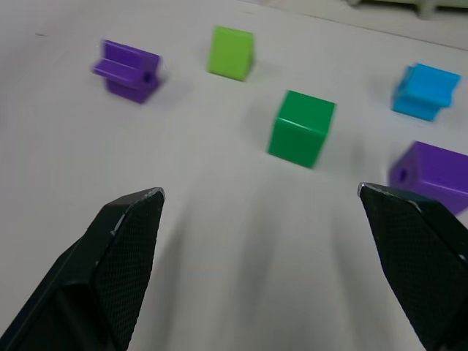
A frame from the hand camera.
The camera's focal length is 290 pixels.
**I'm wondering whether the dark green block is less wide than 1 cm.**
no

